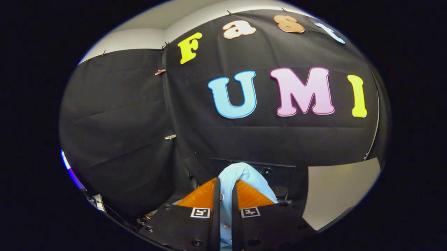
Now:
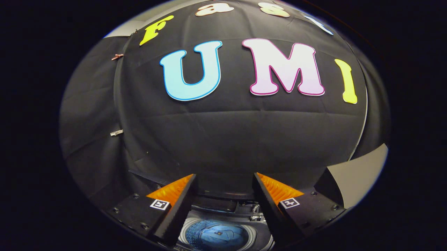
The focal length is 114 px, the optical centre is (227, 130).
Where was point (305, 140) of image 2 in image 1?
[316, 148]
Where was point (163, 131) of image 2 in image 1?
[214, 137]
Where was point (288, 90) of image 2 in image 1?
[304, 111]
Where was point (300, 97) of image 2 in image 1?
[314, 116]
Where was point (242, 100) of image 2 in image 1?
[271, 119]
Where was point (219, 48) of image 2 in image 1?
[253, 78]
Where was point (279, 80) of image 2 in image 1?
[298, 104]
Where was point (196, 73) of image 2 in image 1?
[238, 98]
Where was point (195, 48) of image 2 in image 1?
[235, 77]
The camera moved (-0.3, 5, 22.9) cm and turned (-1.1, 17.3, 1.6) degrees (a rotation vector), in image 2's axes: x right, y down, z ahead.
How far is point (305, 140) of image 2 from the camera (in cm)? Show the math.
In image 1: (316, 148)
Lens distortion: too large to triangulate
Depth ≈ 44.0 cm
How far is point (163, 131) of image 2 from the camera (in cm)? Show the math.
In image 1: (214, 137)
Lens distortion: too large to triangulate
Depth ≈ 54.7 cm
